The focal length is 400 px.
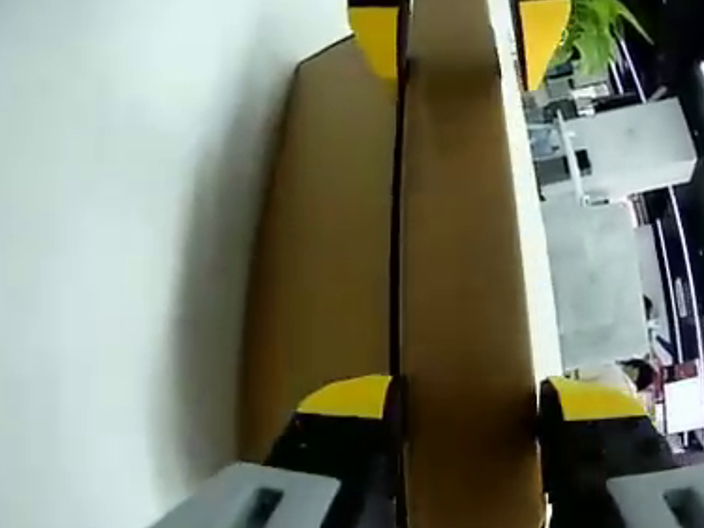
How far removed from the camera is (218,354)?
0.587ft

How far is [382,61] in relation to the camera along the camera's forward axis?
14.3 centimetres

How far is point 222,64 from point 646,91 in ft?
18.460

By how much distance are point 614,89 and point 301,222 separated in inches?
224.94

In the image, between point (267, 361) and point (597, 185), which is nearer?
point (267, 361)

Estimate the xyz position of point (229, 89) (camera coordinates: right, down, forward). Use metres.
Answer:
(-0.073, -0.092, 0.199)

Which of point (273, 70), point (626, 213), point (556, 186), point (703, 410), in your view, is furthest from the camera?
point (556, 186)

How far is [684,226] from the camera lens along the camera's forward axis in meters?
3.736

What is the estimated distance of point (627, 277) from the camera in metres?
0.890

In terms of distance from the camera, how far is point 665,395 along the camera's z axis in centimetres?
233.3

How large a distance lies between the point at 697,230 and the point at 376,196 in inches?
217.83

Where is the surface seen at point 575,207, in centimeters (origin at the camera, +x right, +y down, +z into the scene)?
(62.1, -14.8, 97.2)

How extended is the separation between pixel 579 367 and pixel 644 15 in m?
4.915

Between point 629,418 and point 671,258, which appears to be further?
point 671,258

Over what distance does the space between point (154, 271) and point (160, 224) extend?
0.068 feet

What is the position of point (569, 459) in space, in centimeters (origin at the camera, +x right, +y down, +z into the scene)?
(4.0, 4.2, 6.5)

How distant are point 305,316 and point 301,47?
0.629 ft

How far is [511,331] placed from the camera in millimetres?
101

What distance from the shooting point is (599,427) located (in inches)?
2.76

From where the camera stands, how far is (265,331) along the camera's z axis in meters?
0.184

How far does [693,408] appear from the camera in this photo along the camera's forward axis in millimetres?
2123

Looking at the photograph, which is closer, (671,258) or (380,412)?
(380,412)

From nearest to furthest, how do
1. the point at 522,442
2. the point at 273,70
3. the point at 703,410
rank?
the point at 522,442 < the point at 273,70 < the point at 703,410
